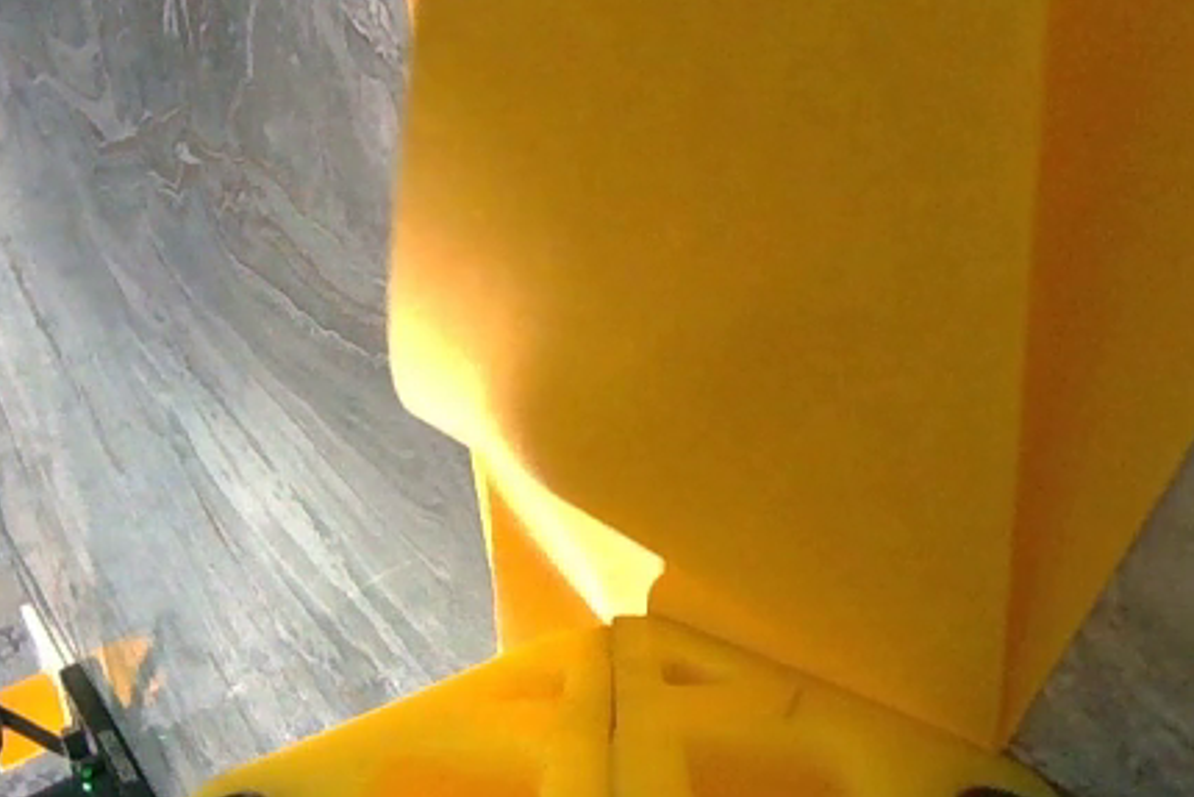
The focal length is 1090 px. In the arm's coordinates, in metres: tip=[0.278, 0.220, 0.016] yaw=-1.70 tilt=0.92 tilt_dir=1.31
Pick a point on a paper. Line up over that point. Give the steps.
Paper: pixel (826, 98)
Going straight down, the gripper lands at: (660, 652)
Error right in the image ≈ 0.018 m
Error up in the image ≈ 0.052 m
Image right, in the arm's axes = (cos(yaw), sin(yaw)) = (cos(-1.70), sin(-1.70)) = (-0.129, -0.992)
Image up, in the arm's axes = (-sin(yaw), cos(yaw)) = (0.992, -0.129)
Move = error right × image right + error up × image up = 0.018 × (-0.129, -0.992) + 0.052 × (0.992, -0.129) = (0.049, -0.025) m
New position = tip + move = (0.278, 0.220) + (0.049, -0.025) = (0.327, 0.195) m
Distance to move = √(0.049² + (-0.025)²) = 0.055 m
Already lined up (within 0.02 m)? 0.055 ≥ 0.02, so no
